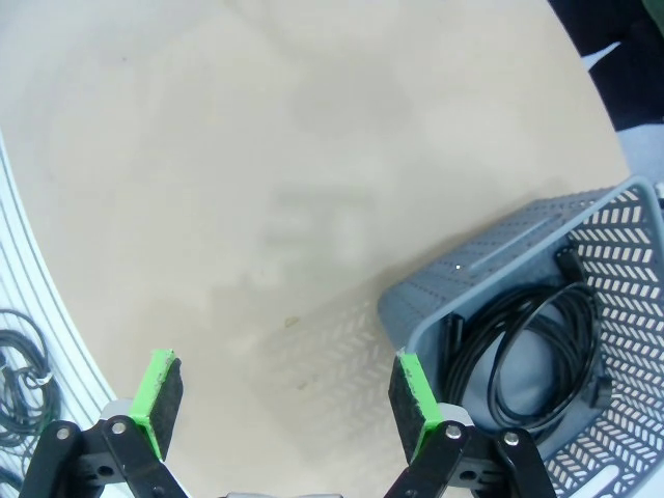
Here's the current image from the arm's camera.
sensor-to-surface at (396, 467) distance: 33.5 cm.
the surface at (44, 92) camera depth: 27.0 cm.
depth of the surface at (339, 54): 29.5 cm.
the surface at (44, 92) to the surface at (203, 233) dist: 23.4 cm.
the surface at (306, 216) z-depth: 30.5 cm.
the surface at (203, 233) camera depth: 29.9 cm.
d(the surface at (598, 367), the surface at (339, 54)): 42.5 cm.
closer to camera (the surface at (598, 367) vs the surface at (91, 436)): The surface at (91, 436).
